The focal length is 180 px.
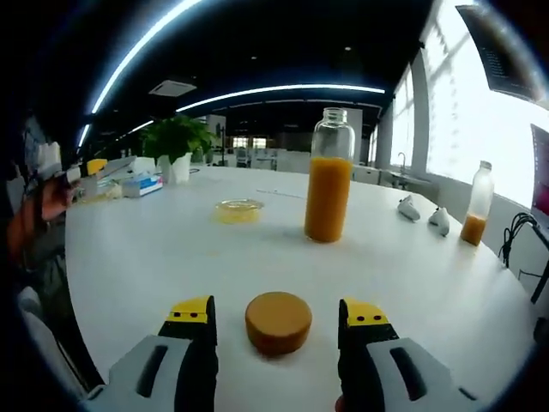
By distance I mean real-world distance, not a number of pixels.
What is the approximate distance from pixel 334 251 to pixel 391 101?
490.0 centimetres

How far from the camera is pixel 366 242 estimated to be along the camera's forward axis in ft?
0.956

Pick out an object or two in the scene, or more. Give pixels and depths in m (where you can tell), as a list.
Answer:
- smaller bottle [475,219]
- brown round cap [280,322]: 0.108 m
- white table [154,257]: 0.206 m
- round Petri dish [239,209]: 0.362 m
- tissue box [141,184]: 0.462 m

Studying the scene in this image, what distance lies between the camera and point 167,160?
2.074 ft

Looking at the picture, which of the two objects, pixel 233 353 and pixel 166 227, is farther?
pixel 166 227

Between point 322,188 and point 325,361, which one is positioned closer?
point 325,361

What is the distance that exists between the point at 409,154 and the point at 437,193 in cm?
122.9

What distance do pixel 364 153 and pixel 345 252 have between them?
574.7 cm

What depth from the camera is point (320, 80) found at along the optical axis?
10.457 feet

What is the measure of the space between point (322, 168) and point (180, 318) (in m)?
0.246

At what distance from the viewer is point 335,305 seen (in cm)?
16.1

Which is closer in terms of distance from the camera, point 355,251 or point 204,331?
point 204,331

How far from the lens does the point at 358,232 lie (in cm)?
33.1

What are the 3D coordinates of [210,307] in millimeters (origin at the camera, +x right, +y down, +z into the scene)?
(-41, 54, 88)

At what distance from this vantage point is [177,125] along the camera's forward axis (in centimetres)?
56.5

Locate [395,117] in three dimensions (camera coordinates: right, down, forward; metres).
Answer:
(2.431, -2.039, 2.957)

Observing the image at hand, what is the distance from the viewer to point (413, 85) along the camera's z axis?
5.384 ft

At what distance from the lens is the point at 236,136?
507.3 cm
